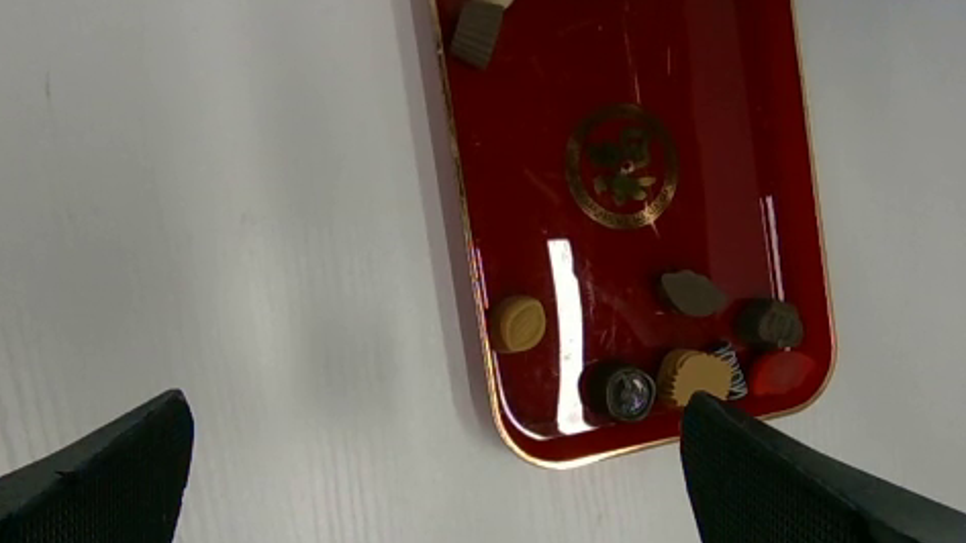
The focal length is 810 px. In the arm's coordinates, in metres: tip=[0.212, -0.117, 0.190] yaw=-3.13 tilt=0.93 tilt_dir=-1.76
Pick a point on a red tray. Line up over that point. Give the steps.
Red tray: at (681, 43)
Where the gripper would land: (323, 375)
Offset right in the image ≈ 0.157 m
Offset up in the image ≈ 0.147 m
Image right, in the arm's axes = (cos(yaw), sin(yaw)) = (cos(-3.13), sin(-3.13)) = (-1.000, -0.012)
Image up, in the arm's axes = (-sin(yaw), cos(yaw)) = (0.012, -1.000)
Move = offset right × image right + offset up × image up = 0.157 × (-1.000, -0.012) + 0.147 × (0.012, -1.000) = (-0.155, -0.149) m
Target = tip + move = (0.212, -0.117) + (-0.155, -0.149) = (0.057, -0.266) m
Distance to move = √((-0.155)² + (-0.149)²) = 0.215 m
Lined up to begin with (within 0.02 m)? 0.215 ≥ 0.02, so no
